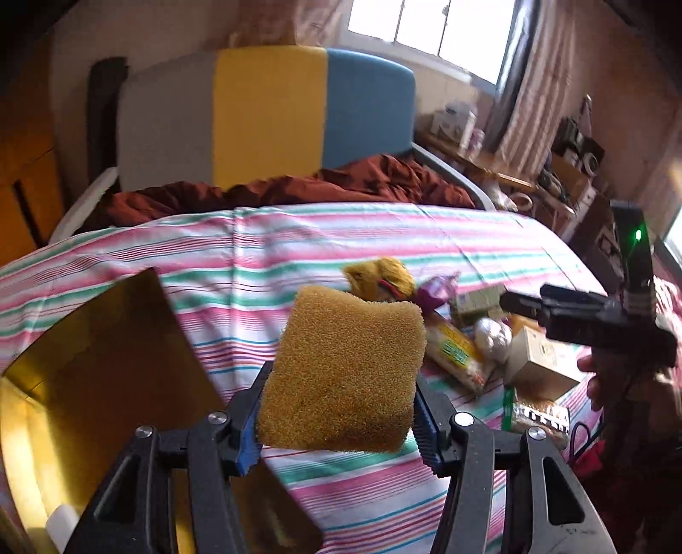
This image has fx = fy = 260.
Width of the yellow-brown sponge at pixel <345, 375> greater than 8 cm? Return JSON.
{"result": false}
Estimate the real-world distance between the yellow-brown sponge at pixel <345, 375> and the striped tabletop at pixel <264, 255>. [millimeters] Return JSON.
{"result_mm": 267}
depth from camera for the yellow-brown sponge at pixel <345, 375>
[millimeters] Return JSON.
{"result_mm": 93}
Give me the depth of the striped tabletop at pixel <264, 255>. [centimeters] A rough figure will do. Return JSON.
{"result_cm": 33}
